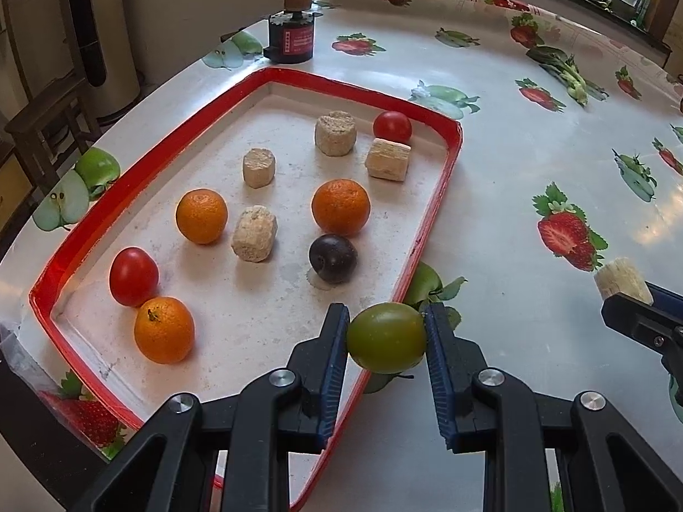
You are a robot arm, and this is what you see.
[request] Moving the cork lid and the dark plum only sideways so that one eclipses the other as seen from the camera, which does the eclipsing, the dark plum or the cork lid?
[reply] the dark plum
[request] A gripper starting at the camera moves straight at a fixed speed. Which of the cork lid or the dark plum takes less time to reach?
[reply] the dark plum
